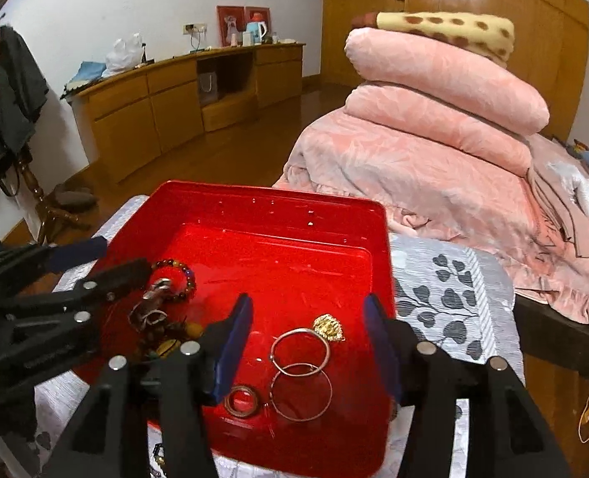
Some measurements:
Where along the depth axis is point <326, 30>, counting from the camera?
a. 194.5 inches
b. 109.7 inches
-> b
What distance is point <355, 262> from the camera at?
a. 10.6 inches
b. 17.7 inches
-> a
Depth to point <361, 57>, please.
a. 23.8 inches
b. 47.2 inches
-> a
